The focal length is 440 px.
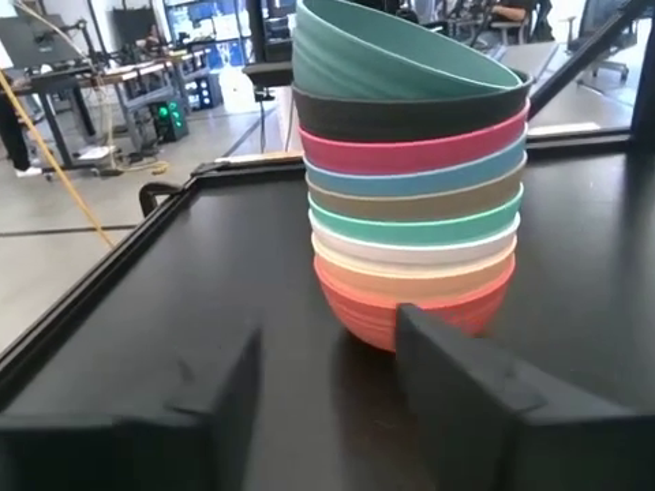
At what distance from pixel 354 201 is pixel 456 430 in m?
0.201

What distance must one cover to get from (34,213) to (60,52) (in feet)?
5.333

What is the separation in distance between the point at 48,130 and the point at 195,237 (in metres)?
4.930

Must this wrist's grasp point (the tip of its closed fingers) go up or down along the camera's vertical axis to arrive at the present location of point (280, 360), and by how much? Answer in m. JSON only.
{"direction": "down", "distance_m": 0.075}

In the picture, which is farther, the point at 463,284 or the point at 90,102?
the point at 90,102

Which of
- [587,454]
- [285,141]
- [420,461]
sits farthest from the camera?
[285,141]

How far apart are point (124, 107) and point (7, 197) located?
4.770 feet

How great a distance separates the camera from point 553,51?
49.92 inches

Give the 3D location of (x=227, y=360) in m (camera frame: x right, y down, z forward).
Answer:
(-0.017, 0.019, 0.072)

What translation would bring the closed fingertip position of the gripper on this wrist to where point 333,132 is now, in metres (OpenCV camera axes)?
(0.002, -0.085, 0.147)

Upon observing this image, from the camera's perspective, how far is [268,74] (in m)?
1.256

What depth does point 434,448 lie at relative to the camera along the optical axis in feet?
0.286

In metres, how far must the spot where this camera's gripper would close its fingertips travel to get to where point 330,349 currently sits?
0.268

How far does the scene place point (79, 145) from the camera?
4.600 m

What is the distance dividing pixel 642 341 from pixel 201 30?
19.926 feet

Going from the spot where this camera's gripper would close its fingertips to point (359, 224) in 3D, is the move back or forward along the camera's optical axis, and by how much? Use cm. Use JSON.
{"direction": "forward", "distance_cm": 16.7}

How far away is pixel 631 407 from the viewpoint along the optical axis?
29.5 centimetres

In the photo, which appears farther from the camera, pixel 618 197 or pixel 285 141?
pixel 285 141

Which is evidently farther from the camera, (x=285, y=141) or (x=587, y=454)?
(x=285, y=141)

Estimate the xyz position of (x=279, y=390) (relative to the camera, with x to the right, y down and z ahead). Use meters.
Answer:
(-0.037, 0.111, 0.333)

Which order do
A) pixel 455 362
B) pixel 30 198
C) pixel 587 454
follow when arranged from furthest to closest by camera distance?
pixel 30 198, pixel 455 362, pixel 587 454

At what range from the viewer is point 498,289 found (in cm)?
29.9

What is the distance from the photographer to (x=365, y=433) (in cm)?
29.4

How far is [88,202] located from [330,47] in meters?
3.861

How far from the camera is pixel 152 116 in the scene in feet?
16.124

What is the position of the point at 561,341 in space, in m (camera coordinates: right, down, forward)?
(0.179, 0.074, 0.354)

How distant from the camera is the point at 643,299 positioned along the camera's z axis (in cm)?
38.7
